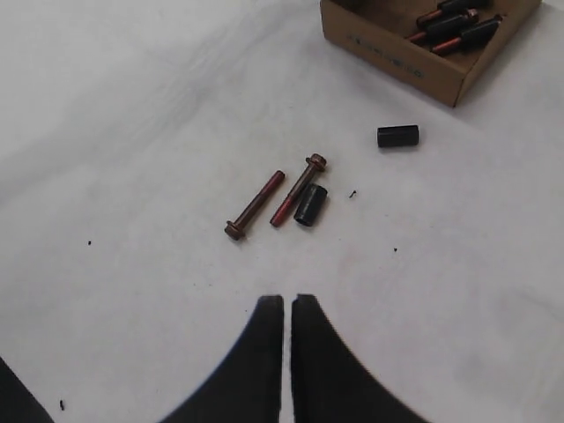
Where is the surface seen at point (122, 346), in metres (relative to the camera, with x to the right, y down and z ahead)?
(-0.136, 0.127, 0.361)

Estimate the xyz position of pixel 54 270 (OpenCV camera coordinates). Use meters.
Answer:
(-0.212, 0.071, 0.396)

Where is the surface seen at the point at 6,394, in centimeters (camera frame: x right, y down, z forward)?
(-23.5, 16.8, 36.3)

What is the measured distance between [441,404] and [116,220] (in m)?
0.309

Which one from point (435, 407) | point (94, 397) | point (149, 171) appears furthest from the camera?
point (149, 171)

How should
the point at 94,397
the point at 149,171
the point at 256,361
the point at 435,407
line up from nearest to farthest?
the point at 256,361 < the point at 435,407 < the point at 94,397 < the point at 149,171

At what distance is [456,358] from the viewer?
0.315m

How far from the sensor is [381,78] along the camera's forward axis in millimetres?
409

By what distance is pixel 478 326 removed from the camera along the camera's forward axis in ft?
1.049

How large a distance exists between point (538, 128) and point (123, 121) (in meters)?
0.385

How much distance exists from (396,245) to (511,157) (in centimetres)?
12.1

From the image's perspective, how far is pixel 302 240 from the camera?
36.6cm

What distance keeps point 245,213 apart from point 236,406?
0.998 ft

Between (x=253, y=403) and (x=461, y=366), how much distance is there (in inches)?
11.35

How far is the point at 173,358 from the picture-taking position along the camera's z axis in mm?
350

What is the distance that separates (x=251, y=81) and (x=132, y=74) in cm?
13.3

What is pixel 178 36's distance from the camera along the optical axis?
0.472m

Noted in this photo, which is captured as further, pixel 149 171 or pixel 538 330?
pixel 149 171

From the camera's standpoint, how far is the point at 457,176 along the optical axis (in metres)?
0.363

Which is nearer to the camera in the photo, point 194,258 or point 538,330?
point 538,330

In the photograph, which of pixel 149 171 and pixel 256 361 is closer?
pixel 256 361

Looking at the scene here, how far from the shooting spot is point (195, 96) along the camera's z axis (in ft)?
1.442

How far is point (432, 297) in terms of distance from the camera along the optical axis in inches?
13.09
